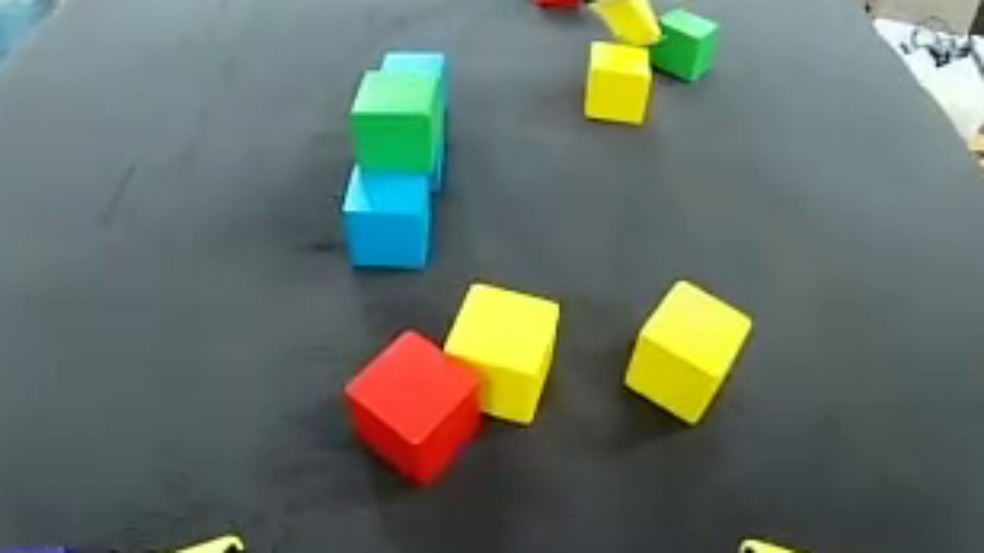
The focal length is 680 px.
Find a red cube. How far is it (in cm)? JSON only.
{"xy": [416, 417], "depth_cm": 19.2}
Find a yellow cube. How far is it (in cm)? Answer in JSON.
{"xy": [694, 337], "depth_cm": 21.2}
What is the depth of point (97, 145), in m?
0.326
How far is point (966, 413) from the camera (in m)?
0.225
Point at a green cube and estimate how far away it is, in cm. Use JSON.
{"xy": [397, 116], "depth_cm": 23.9}
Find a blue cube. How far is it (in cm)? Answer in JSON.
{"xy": [388, 218], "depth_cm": 24.9}
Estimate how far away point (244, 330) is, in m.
0.246
